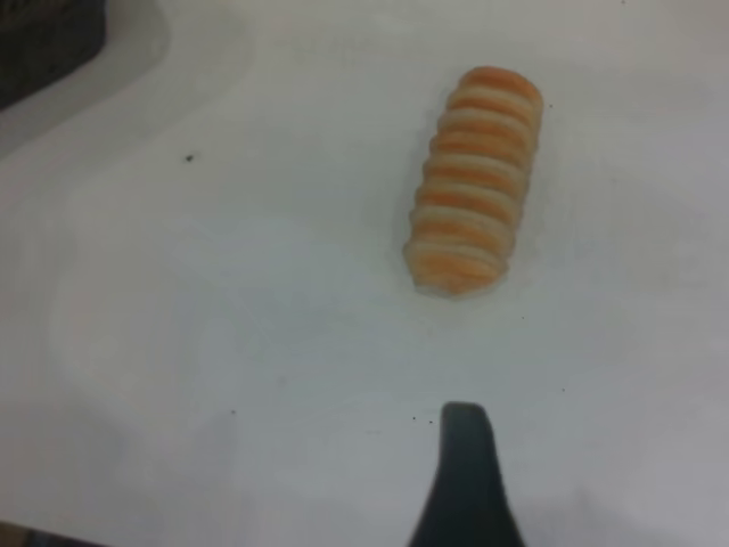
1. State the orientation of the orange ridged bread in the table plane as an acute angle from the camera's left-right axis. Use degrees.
About 74°
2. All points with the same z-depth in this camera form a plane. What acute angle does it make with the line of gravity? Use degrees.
About 70°
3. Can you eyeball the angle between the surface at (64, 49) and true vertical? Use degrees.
About 2°
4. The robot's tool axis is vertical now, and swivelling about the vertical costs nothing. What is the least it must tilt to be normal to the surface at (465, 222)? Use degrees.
About 12°
